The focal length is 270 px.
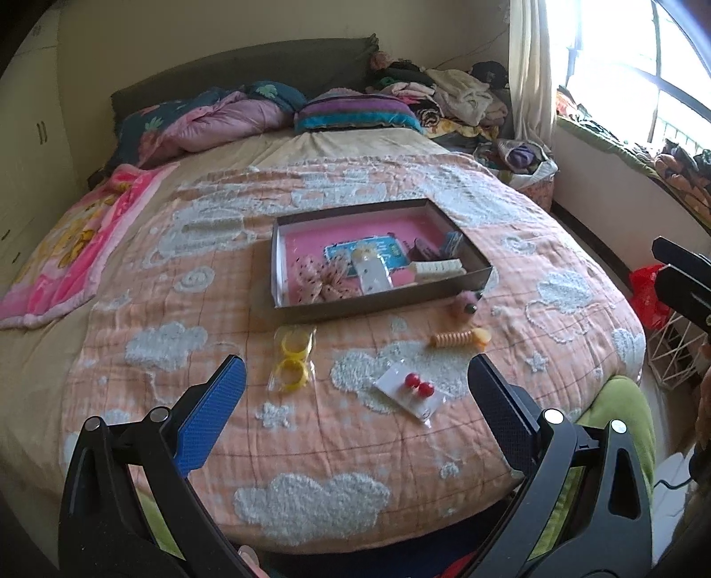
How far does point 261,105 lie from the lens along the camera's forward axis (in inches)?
42.79

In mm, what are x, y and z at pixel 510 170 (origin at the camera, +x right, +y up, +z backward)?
(919, 665, -1331)

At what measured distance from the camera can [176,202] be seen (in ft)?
2.10

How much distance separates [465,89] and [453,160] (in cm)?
114.3

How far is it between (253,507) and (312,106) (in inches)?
55.58

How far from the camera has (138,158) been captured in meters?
0.91

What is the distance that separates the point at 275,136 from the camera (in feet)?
3.73

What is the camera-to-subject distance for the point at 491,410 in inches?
3.36

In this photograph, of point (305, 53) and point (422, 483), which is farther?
point (305, 53)

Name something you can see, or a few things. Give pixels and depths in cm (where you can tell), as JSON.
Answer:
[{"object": "orange spiral hair tie", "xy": [458, 339]}, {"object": "bed", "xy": [133, 276], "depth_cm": 41.5}, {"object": "shallow box", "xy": [382, 303], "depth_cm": 34.1}]

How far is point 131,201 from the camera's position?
66.4 centimetres

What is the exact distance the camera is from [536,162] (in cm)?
127.1

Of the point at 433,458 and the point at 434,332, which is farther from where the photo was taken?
the point at 434,332

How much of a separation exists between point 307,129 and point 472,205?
35.46 inches

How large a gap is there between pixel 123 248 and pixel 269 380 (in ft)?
1.83

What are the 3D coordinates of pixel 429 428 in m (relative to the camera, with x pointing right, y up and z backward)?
(0.077, -0.149, -0.246)

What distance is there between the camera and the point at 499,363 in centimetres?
29.7

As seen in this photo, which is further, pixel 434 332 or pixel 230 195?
pixel 230 195
